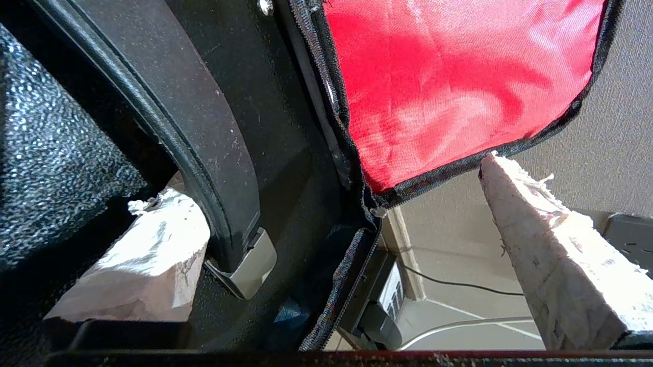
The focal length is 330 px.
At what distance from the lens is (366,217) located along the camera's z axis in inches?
8.48

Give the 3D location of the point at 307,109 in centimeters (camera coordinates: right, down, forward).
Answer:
(-1.2, -4.3, 18.4)

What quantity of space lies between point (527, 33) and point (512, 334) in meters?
0.630

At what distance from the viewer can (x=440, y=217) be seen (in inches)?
19.25

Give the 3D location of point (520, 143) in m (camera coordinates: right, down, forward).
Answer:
(0.136, -0.030, 0.231)

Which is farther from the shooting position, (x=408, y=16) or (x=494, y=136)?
(x=494, y=136)

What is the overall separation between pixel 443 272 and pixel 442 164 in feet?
1.498

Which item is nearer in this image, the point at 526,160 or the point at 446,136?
the point at 446,136

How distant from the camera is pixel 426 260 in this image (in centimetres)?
60.9

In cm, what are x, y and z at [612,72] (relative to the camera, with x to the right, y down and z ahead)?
(22.0, -8.8, 25.1)

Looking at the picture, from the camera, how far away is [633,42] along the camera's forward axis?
0.762 feet

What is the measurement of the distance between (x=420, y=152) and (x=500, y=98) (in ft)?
0.207

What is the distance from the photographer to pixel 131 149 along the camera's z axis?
0.366 ft

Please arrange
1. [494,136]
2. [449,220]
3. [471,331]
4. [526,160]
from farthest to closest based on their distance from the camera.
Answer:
[471,331] > [449,220] > [526,160] > [494,136]

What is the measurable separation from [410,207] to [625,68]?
0.302 m

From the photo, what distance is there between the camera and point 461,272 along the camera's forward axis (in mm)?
584

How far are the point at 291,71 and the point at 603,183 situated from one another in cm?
33.8

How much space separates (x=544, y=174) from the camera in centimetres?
34.8

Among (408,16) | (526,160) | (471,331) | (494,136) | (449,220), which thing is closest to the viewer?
(408,16)

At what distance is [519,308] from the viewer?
60.3 centimetres

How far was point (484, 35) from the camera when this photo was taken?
188 millimetres

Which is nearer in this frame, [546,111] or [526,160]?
[546,111]

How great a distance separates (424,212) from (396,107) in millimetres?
332
